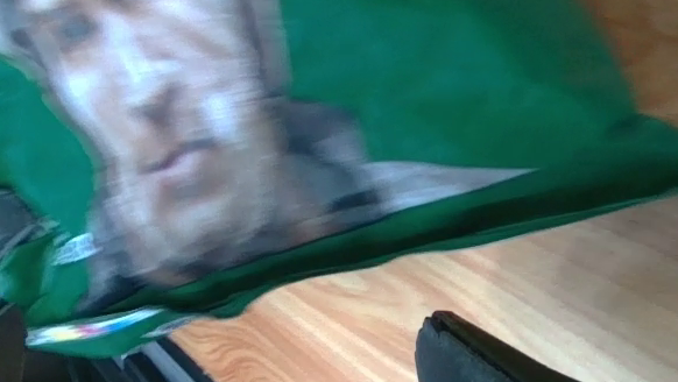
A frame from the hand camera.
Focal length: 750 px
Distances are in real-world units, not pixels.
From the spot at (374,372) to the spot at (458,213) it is 9.2 cm.
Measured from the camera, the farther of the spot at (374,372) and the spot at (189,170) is the spot at (374,372).
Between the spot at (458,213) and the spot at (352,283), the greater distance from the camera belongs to the spot at (352,283).
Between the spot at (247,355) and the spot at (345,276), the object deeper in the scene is the spot at (247,355).
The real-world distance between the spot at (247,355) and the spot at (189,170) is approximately 14.4 cm.
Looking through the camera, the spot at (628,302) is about 15.3 cm away.
